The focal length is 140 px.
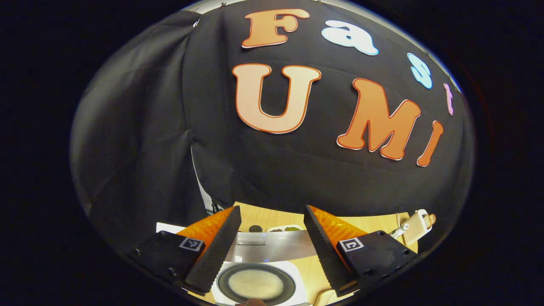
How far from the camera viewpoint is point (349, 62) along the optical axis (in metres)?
0.280

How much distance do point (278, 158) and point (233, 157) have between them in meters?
0.218

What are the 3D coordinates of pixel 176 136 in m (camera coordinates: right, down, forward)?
(-0.479, -0.102, 0.552)

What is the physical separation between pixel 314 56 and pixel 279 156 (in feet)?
1.393

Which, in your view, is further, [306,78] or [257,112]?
[257,112]

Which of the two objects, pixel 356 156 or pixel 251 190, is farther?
pixel 251 190

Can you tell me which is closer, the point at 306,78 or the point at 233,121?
the point at 306,78

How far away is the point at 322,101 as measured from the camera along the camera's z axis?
1.231 feet

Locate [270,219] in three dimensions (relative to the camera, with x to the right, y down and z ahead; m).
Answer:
(-0.010, 0.297, 0.485)

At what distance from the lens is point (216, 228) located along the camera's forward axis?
0.306ft

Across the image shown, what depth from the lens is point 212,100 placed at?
1.632ft

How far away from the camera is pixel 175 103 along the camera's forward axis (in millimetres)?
484

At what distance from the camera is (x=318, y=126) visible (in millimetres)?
421

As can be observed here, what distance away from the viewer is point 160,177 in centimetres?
47.6

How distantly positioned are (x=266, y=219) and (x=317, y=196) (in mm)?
259

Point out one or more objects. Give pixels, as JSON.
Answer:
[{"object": "dark inner pot", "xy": [256, 284]}, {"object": "white rice cooker", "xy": [295, 273]}, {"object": "light wooden table", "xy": [382, 222]}]

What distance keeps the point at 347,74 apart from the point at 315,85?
0.116m

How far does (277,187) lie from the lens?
60.5 cm
